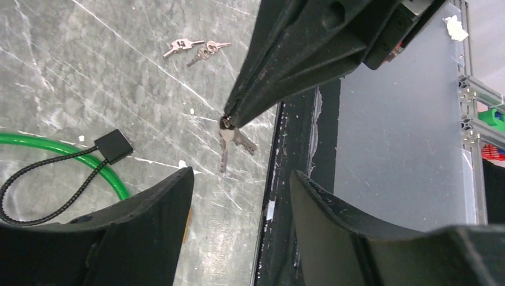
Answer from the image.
Report the distance the tiny thin silver-metal key at (212, 46) lies ahead of the fingertips along the gripper's heading. Reply in plain English. 297 mm forward.
is the tiny thin silver-metal key at (212, 46) more right than the gripper fingers
True or false? False
